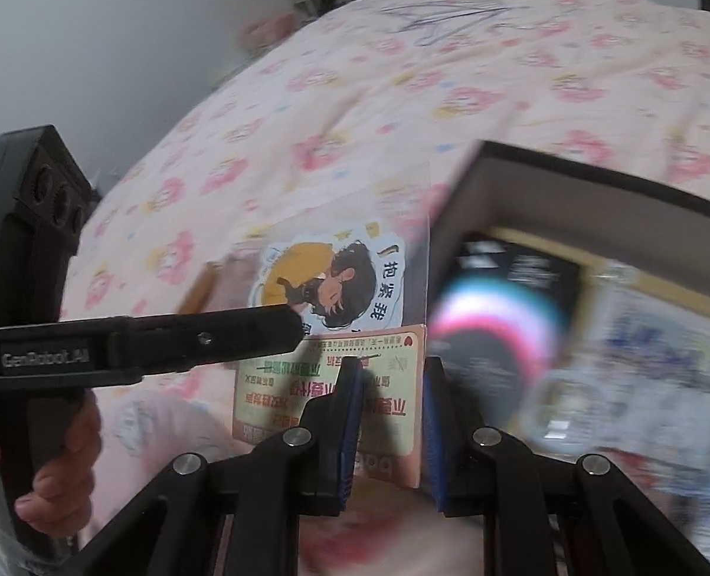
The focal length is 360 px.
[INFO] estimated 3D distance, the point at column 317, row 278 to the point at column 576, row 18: 82 cm.
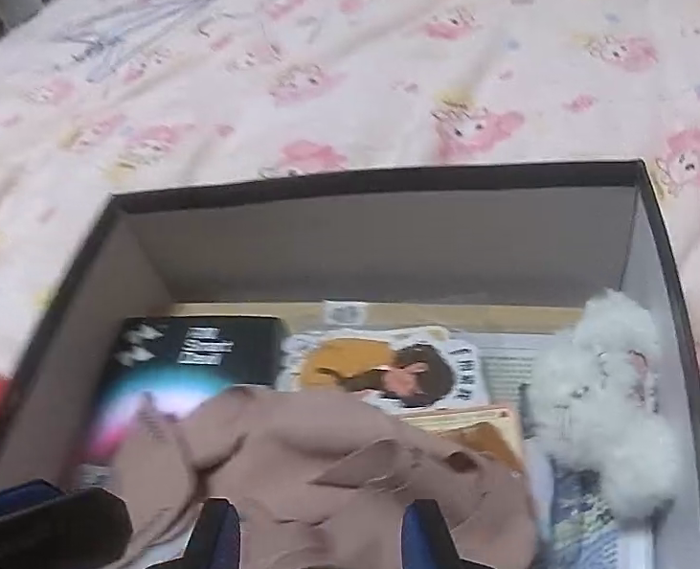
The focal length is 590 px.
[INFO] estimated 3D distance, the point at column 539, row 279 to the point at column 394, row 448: 15 cm.
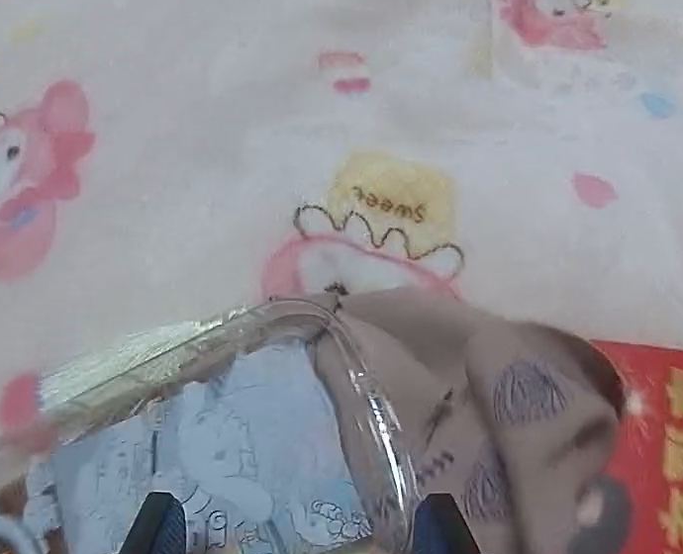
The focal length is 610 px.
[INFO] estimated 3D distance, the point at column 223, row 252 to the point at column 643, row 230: 14 cm.
